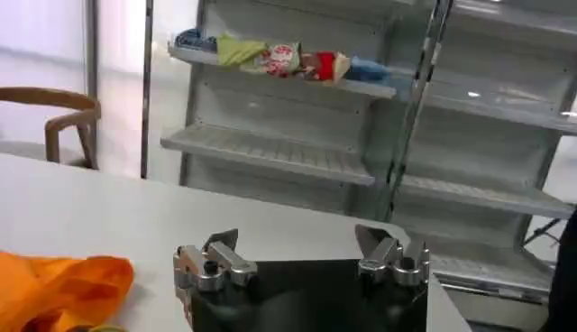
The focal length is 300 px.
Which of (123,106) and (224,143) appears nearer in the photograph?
(224,143)

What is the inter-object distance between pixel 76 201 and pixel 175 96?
2.945 feet

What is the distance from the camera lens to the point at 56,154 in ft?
4.252

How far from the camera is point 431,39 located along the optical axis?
38.52 inches

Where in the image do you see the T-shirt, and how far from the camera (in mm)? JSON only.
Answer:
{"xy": [58, 286], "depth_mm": 313}

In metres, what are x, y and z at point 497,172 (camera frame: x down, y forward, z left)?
(0.005, 1.464, -1.016)

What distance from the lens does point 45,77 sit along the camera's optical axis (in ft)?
5.920

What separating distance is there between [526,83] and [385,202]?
2.649 ft

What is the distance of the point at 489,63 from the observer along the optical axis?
1.225m

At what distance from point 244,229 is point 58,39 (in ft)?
6.411

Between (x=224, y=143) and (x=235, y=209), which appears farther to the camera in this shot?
(x=224, y=143)

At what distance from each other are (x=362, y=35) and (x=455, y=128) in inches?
24.33

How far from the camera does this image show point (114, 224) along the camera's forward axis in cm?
48.8

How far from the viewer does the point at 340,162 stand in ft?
4.513

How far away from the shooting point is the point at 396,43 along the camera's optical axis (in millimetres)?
1272

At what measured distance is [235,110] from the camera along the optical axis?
154.3cm

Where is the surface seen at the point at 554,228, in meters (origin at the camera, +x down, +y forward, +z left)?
(0.306, 1.590, -1.410)

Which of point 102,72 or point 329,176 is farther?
point 102,72
